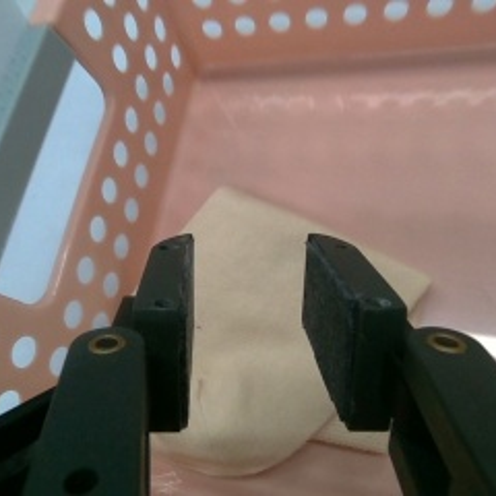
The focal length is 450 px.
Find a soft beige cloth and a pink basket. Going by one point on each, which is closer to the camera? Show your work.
Soft beige cloth: at (261, 408), depth ≈ 14.5 cm
Pink basket: at (439, 120), depth ≈ 17.0 cm
Depths: 14.5 < 17.0
Closer to the camera: soft beige cloth
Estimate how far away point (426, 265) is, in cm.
15.3
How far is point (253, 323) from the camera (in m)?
0.159
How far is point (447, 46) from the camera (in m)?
0.177
